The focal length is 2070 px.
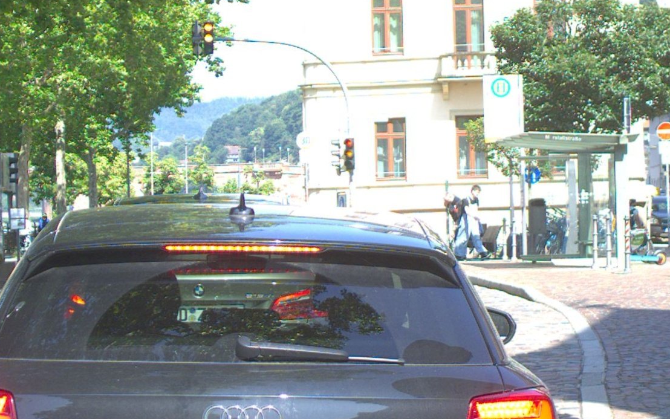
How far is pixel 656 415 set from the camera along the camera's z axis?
537 inches

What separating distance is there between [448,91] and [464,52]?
5.05 feet

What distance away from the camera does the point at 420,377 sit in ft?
16.4

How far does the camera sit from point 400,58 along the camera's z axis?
2719 inches

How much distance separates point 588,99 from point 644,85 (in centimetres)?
119

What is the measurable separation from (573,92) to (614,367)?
86.8 ft

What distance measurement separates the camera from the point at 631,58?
43.3 metres

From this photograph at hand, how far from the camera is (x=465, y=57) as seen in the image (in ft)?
223

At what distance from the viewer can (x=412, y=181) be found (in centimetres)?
6899

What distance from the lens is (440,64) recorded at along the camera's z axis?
2715 inches

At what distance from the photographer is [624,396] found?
48.9ft

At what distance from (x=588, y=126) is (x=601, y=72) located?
1.49m

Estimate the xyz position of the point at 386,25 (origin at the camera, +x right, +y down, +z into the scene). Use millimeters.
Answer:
(1723, -6067, 69162)

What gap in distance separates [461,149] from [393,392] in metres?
64.1

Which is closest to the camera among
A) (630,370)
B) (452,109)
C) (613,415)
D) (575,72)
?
(613,415)

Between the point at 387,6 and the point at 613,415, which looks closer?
the point at 613,415

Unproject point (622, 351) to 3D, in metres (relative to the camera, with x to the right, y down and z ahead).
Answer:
(2.67, 1.31, 19.32)

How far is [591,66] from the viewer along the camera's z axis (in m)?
42.7

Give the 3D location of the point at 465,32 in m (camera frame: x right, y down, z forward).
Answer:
(4.32, -5.83, 68.89)

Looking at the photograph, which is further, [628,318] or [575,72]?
[575,72]

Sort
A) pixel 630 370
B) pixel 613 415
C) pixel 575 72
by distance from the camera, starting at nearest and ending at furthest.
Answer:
pixel 613 415
pixel 630 370
pixel 575 72

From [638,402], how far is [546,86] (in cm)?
2935
